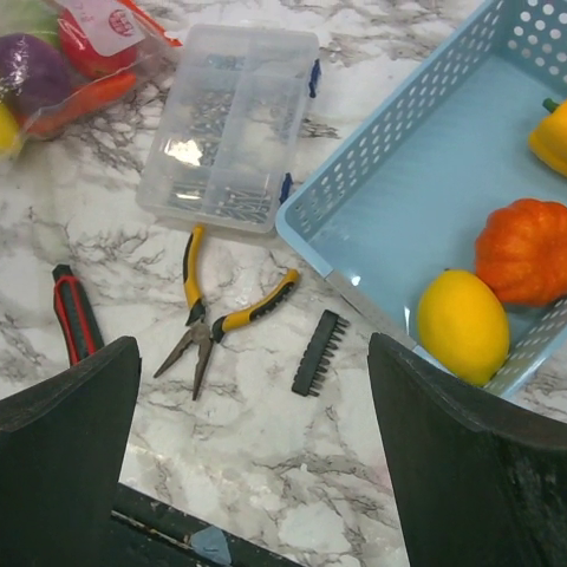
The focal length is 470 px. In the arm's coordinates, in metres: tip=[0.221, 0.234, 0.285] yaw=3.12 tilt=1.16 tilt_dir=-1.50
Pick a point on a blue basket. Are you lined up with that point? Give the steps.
Blue basket: at (386, 142)
Where the gripper would land, going straight down: (327, 391)
Offset right in the picture ≈ 0.064 m
Offset up in the picture ≈ 0.212 m
Picture right, in the arm's axes = (cos(yaw), sin(yaw)) = (cos(3.12), sin(3.12)) = (-1.000, 0.022)
Picture up, in the arm's axes = (-sin(yaw), cos(yaw)) = (-0.022, -1.000)
Move = offset right · picture right + offset up · picture up = 0.064 · (-1.000, 0.022) + 0.212 · (-0.022, -1.000) = (-0.069, -0.211) m
Goal = tip + move = (0.221, 0.234) + (-0.069, -0.211) = (0.152, 0.023) m
Length of the move = √((-0.069)² + (-0.211)²) = 0.222 m
Lined up (within 0.02 m)? 0.222 ≥ 0.02, so no
